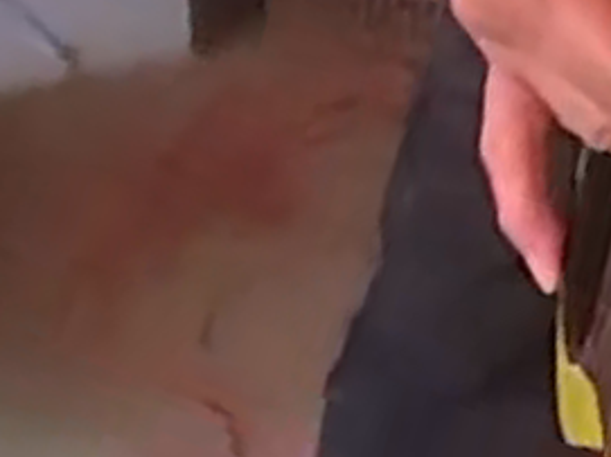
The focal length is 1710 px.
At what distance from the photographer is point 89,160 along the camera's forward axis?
1.684m

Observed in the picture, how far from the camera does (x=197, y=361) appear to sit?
1637 mm

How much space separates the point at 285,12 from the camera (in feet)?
6.017

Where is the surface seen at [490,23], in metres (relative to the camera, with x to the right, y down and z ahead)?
(0.040, -0.045, 0.373)

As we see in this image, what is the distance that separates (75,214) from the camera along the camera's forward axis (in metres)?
1.644

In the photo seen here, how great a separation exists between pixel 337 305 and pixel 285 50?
0.290 metres

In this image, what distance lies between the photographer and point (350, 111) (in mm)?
1801

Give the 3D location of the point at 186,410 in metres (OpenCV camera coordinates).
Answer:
(-0.110, 0.170, 1.605)

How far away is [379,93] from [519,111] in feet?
4.653

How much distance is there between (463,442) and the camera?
85.6 centimetres

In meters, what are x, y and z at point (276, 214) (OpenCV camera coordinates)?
(-0.029, -0.013, 1.746)

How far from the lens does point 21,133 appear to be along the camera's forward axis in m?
1.708

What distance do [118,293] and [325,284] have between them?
21.6 cm

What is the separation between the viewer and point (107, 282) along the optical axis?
1.630 meters

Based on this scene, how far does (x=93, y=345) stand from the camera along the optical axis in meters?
1.590
